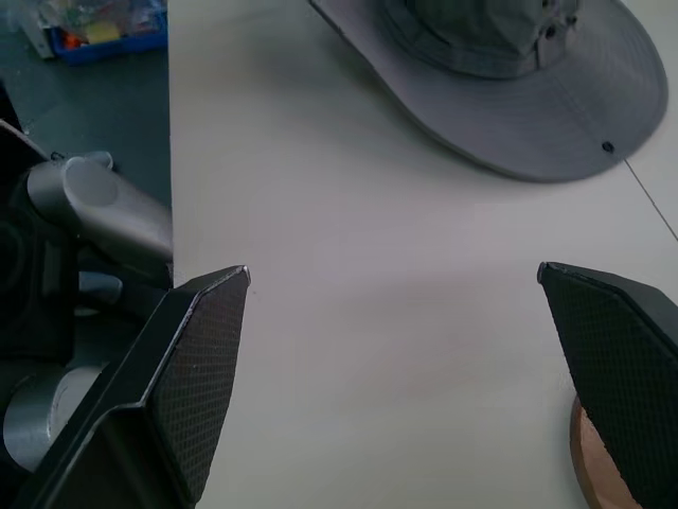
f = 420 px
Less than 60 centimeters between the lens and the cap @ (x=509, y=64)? Yes
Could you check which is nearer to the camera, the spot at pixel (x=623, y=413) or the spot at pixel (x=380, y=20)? The spot at pixel (x=623, y=413)
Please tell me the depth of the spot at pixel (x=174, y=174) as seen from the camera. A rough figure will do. 26 centimeters
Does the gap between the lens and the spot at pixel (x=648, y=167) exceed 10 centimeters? Yes
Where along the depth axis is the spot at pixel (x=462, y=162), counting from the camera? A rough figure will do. 27 centimeters
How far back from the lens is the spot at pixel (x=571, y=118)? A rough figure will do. 27 centimeters
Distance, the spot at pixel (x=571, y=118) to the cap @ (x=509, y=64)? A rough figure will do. 6 centimeters
